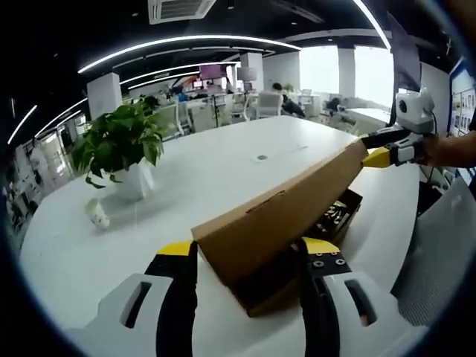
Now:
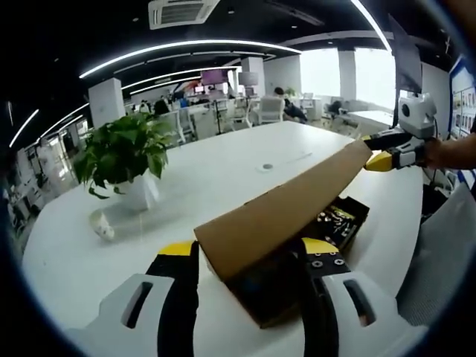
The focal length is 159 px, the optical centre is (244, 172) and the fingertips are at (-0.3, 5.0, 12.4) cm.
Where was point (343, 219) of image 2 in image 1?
[335, 206]
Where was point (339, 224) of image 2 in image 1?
[331, 212]
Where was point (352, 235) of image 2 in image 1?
[344, 223]
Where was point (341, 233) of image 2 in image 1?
[333, 220]
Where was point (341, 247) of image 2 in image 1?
[333, 234]
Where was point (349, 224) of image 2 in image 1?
[341, 212]
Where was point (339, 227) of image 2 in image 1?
[331, 215]
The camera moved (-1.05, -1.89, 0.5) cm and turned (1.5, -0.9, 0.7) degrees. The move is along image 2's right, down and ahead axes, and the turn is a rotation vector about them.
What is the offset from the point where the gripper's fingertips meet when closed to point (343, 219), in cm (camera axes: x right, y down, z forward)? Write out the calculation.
In image 1: (335, 206)
Lens distortion: too large to triangulate
Depth by eye ~ 25.9 cm
Right of the camera ~ 19.5 cm
Down from the camera ~ 9.1 cm
From the fingertips = (right, down, depth) - fingertips = (19.5, 9.1, 25.9) - (-0.3, 5.0, 12.4) = (19.8, 4.1, 13.5) cm
Between the fingers? no
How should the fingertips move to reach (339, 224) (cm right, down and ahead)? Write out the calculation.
In image 1: (331, 212)
Lens distortion: too large to triangulate
Depth by eye ~ 24.8 cm
Right of the camera ~ 17.9 cm
Down from the camera ~ 9.8 cm
From the fingertips = (right, down, depth) - fingertips = (17.9, 9.8, 24.8) - (-0.3, 5.0, 12.4) = (18.2, 4.8, 12.4) cm
Between the fingers? no
